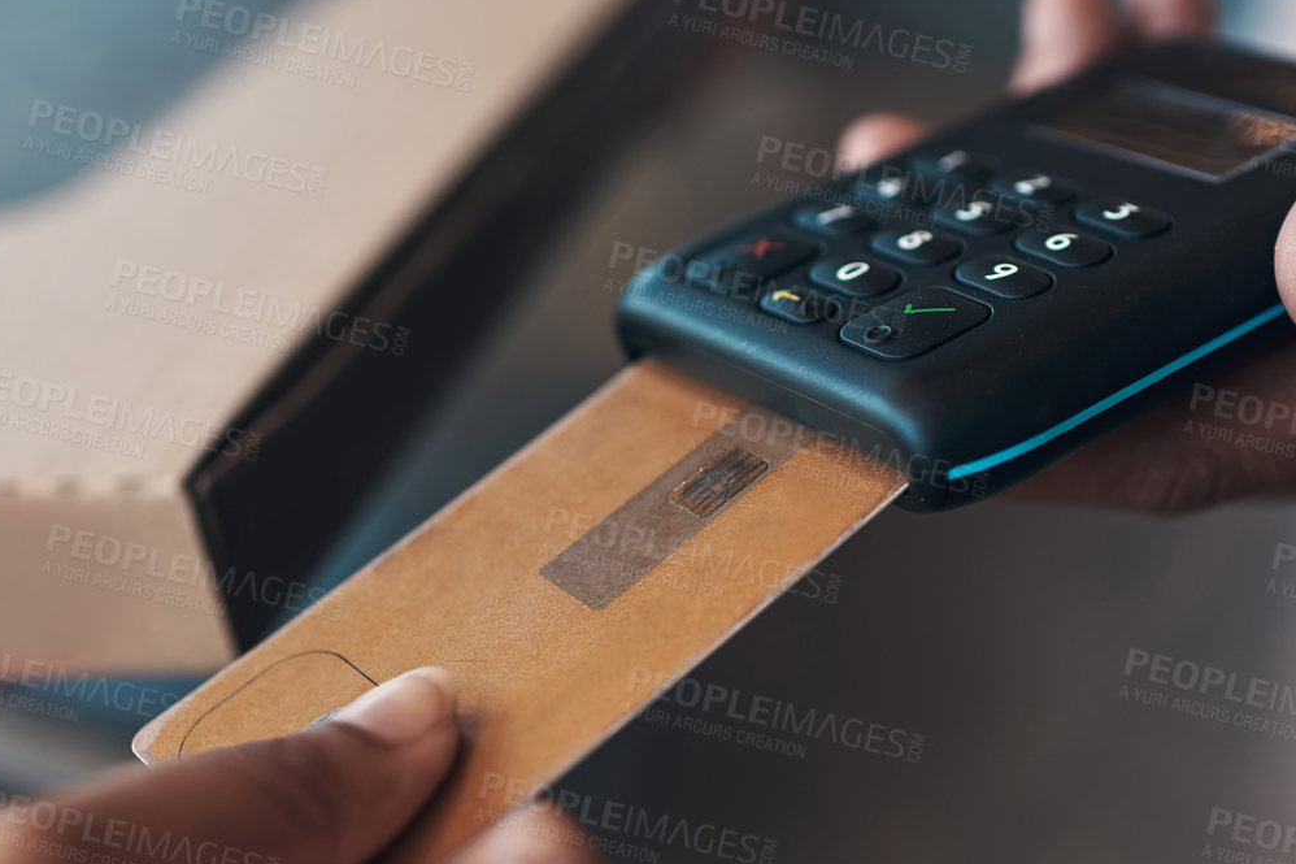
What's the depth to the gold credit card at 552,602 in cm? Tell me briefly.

About 15.8 cm from the camera.

